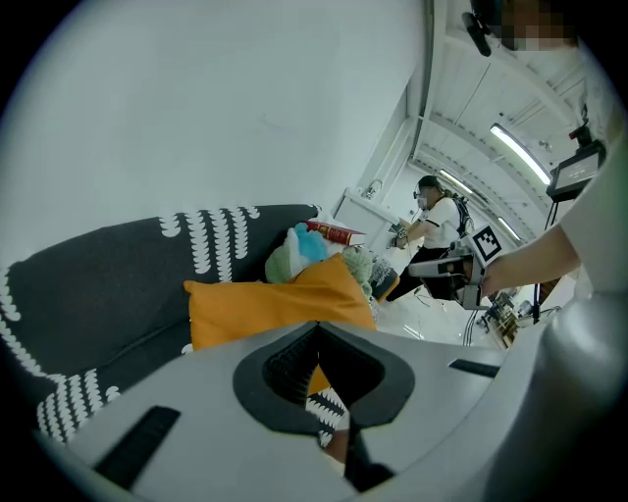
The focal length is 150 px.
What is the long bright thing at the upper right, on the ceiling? It is a ceiling light.
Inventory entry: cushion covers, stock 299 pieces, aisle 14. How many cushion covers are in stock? 299 pieces
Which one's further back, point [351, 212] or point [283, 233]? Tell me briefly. Of point [351, 212] and point [283, 233], the camera is farther from point [351, 212].
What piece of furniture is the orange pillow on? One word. Sofa
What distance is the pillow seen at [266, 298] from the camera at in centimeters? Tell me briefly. Looking through the camera, the pillow seen at [266, 298] is about 34.5 centimetres away.
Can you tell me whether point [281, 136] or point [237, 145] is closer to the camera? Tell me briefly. Looking at point [281, 136] and point [237, 145], the camera sits closer to point [237, 145].
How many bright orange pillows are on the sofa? Just one.
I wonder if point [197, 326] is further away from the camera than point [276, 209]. nope
